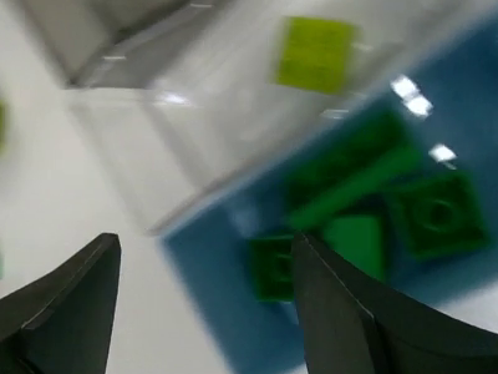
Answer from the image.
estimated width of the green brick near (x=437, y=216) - 31 mm
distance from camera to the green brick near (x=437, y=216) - 202 mm
